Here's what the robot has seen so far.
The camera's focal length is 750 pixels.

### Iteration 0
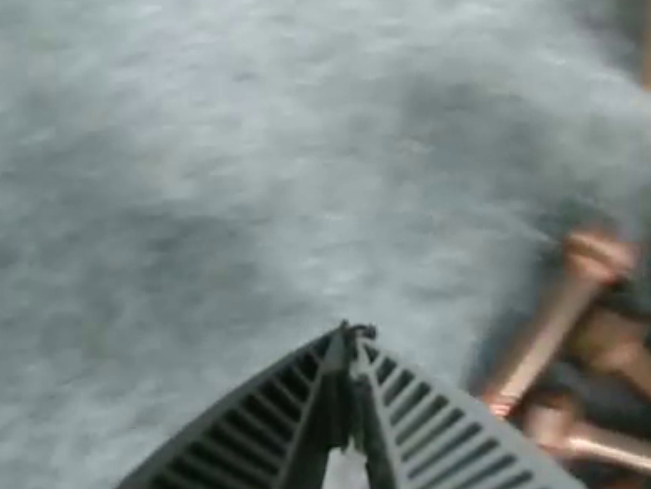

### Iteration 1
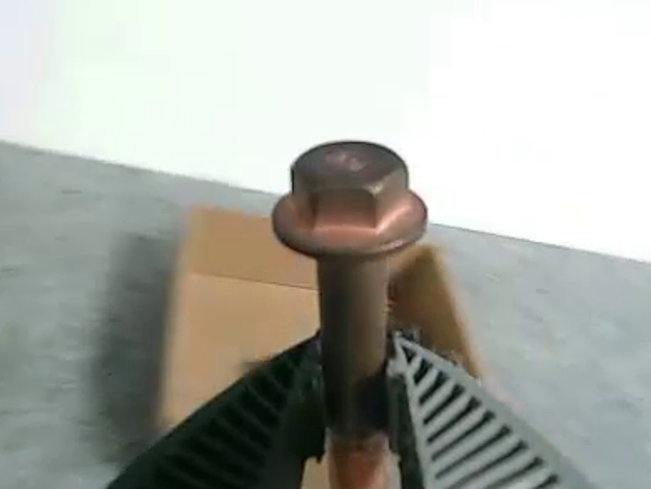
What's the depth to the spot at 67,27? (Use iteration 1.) The spot at 67,27 sits 0.459m from the camera.
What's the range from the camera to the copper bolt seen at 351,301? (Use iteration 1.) Along the camera's viewing axis, the copper bolt seen at 351,301 is 0.110m out.
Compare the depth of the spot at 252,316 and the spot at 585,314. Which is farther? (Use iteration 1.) Comparing the spot at 585,314 and the spot at 252,316, the more distant object is the spot at 585,314.
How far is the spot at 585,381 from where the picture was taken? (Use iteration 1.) In camera coordinates, the spot at 585,381 has a depth of 0.470m.
